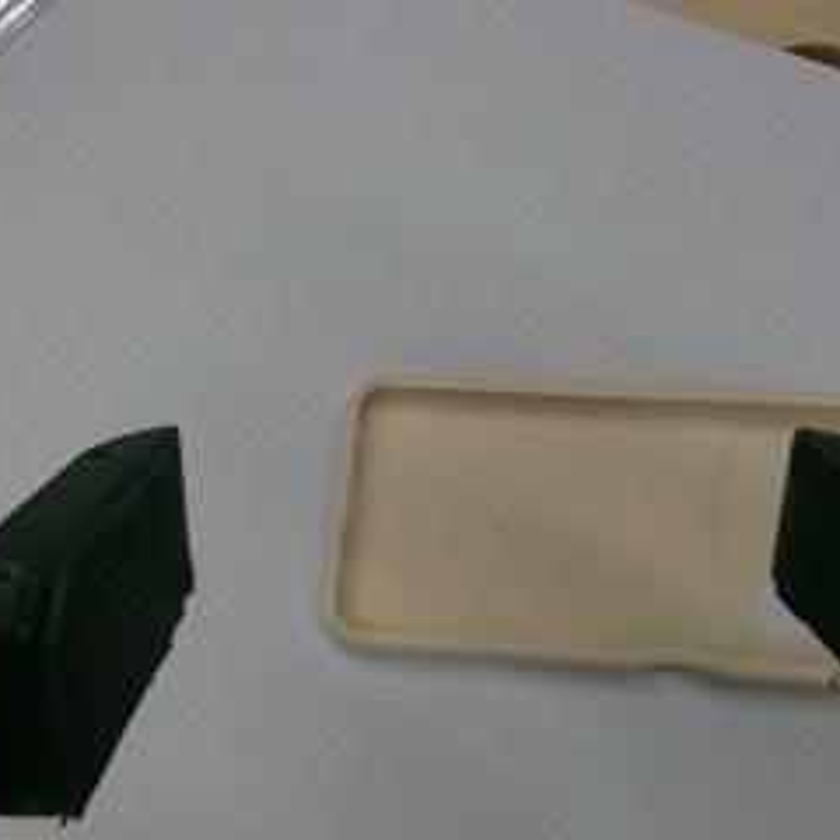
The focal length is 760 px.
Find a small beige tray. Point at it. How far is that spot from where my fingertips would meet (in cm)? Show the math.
Where the fingertips would meet: pixel (475, 463), depth ≈ 11.2 cm
Small beige tray: pixel (558, 512), depth ≈ 22.4 cm
Ahead = object depth − fingertip depth = 22.4 − 11.2 = 11.2 cm
Right of the fingertips ≈ 3.3 cm
Down from the fingertips ≈ 2.1 cm
Distance = √(ahead² + right² + down²) = √(11.2² + 3.3² + 2.1²) = 11.9 cm
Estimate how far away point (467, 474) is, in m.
0.23
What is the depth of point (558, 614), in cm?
21.4
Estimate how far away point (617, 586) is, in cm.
21.5
